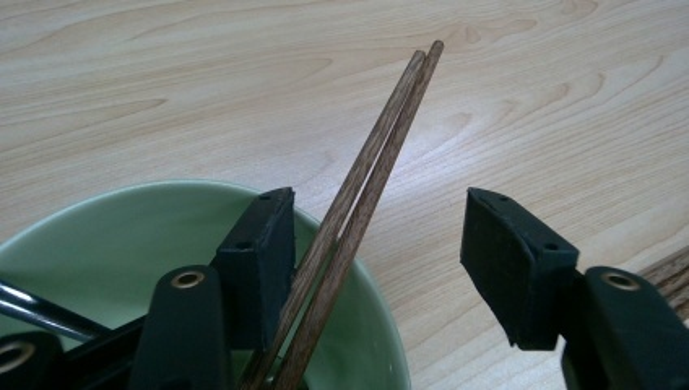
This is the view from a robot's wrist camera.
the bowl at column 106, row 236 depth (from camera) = 10.3 centimetres.
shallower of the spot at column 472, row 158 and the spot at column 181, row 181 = The spot at column 181, row 181.
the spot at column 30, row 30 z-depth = 19.3 centimetres.
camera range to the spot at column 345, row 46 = 22.3 centimetres.
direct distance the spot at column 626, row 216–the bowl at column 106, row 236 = 25.8 centimetres.
